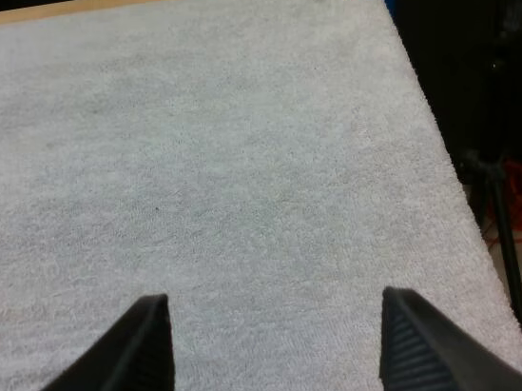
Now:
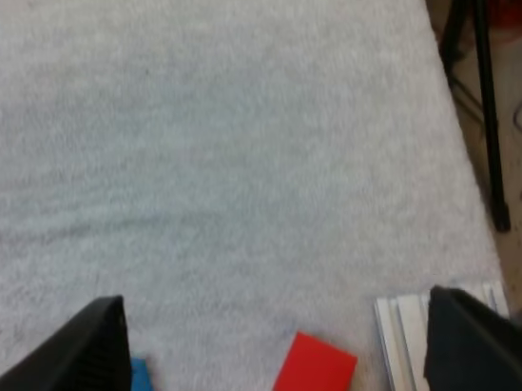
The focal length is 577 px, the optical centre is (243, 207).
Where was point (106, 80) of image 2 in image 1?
[113, 215]
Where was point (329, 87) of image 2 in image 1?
[350, 231]
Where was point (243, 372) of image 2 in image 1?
out of view
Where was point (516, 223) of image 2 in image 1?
out of view
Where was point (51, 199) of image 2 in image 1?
[28, 336]
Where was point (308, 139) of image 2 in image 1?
[326, 282]
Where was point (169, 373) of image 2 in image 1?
out of view
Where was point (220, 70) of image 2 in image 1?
[233, 210]
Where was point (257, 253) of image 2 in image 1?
out of view
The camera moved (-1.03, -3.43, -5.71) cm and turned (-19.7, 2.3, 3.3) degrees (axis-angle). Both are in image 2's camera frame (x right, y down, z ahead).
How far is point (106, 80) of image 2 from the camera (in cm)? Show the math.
In image 1: (113, 215)
Lens distortion: small
Corrected for the turn = (113, 215) rotated by (19.7, -2.3, -3.3) degrees = (75, 17)
Shift in y = 17 - 80 = -63 px
Pixels from centre = 17 - 207 = -190 px
Depth = (focal length · move down - pixels from centre · move ahead) / shift = (577 · (-3.43) - (-190) · (-5.71)) / (-63) = (-1979.11 - 1084.9) / (-63) = -3064.01 / (-63) = 48.6 cm
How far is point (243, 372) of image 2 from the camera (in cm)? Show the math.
In image 1: out of view, so can't triangulate
Depth by eye ≈ 38.2 cm
